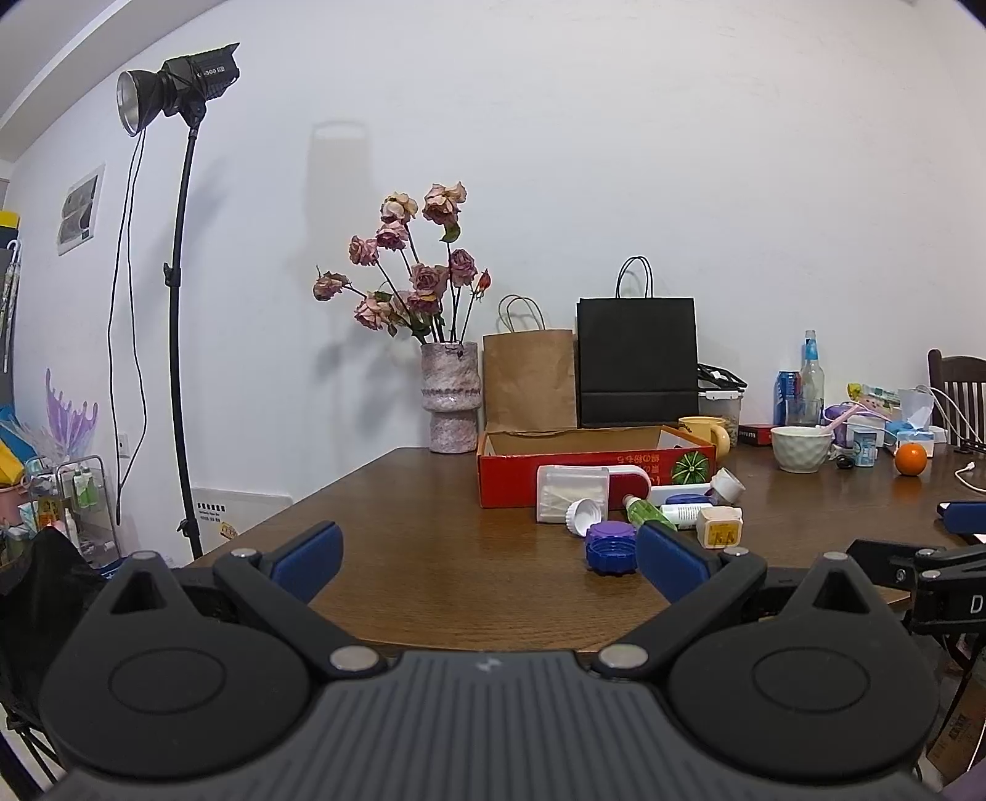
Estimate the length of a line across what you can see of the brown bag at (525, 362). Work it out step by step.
Physical size ≈ 20.5 cm
Endpoints: (483, 364), (574, 361)
Size in the image = √((574 - 483)² + (364 - 361)²) = 91 px
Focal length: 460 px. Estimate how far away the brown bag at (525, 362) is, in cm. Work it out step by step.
Depth = focal length × physical size / size in the image = 460 × 20.5 / 91 = 103.6 cm
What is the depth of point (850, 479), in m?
0.574
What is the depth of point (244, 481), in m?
1.220
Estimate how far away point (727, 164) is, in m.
0.936
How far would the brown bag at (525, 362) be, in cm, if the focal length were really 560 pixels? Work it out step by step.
Depth = focal length × physical size / size in the image = 560 × 20.5 / 91 = 126.2 cm
